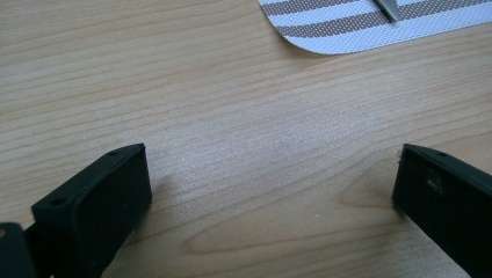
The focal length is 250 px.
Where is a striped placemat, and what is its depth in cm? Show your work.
Position in the image: (328, 26)
Edges: (275, 27), (464, 27)
Apparent span = 464 - 275 = 189 px
Actual span ≈ 10.5 cm
Depth = focal length · actual span / apparent span = 250 · 10.5 / 189 = 13.9 cm
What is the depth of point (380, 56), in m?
0.13
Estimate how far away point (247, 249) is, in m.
0.09
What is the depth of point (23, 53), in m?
0.13
